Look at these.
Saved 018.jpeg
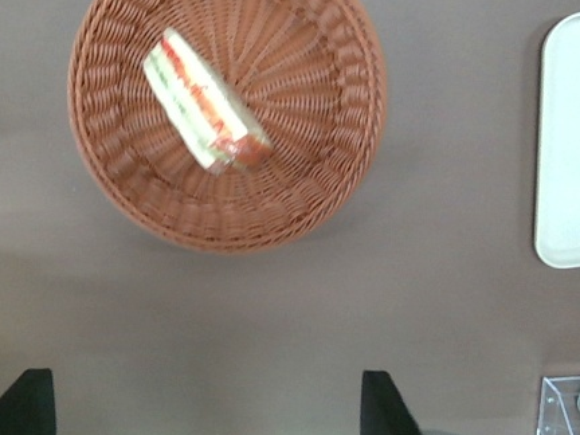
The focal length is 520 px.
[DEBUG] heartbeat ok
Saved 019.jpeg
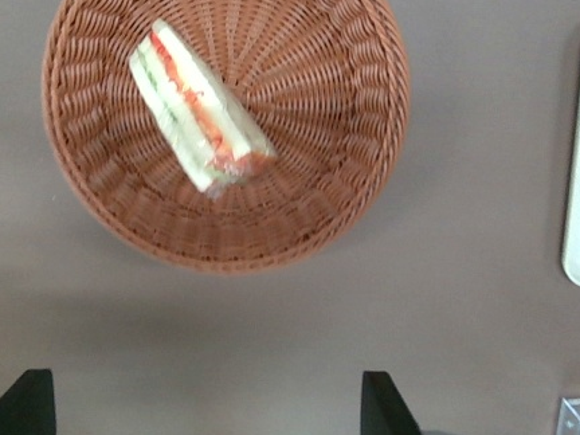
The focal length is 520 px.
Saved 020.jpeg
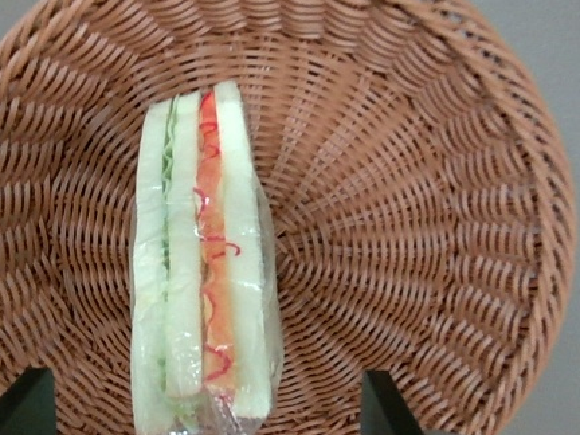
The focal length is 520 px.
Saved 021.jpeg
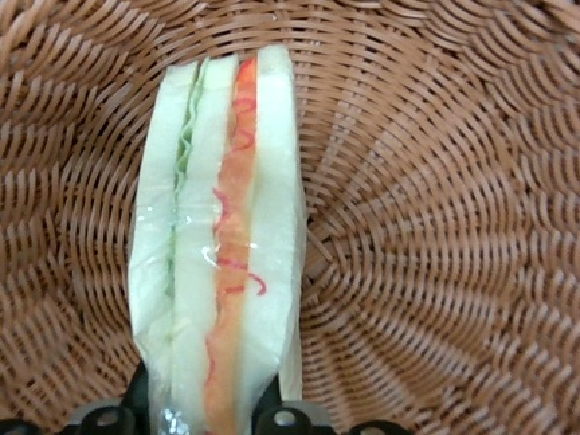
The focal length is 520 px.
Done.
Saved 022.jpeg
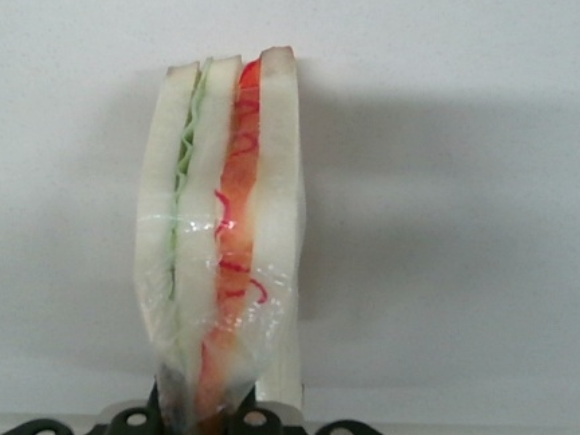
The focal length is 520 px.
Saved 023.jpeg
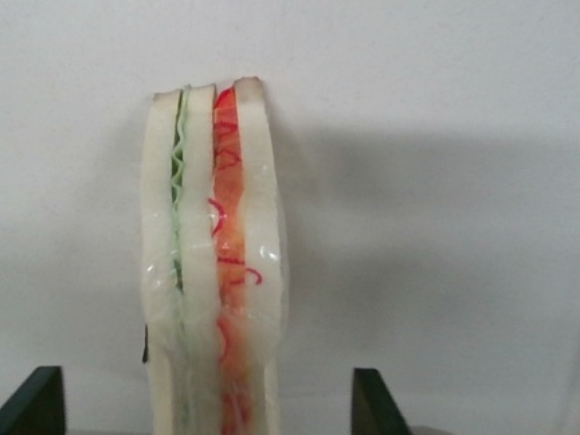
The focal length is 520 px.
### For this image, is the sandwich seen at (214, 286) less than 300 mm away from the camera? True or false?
True

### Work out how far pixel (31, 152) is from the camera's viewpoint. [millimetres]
222

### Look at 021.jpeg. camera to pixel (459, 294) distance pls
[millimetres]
246

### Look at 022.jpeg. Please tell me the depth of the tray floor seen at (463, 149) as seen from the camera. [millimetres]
218

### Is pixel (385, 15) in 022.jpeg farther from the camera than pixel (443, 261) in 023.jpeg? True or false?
False

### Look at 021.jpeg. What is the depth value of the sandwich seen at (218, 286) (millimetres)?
140

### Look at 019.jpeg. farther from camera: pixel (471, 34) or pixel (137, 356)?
pixel (137, 356)

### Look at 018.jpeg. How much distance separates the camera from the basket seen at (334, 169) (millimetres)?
514

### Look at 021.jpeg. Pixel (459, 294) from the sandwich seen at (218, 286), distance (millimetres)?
144

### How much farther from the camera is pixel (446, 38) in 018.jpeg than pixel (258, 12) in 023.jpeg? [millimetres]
310

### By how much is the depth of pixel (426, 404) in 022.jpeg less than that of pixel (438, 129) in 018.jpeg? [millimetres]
281

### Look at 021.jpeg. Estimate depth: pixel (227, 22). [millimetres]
216

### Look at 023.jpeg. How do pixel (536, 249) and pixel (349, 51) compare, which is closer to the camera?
pixel (349, 51)

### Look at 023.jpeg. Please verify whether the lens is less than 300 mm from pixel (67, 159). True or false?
True

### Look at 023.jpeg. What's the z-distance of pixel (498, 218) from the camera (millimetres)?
243

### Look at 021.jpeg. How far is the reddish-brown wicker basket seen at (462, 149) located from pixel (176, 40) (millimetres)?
131

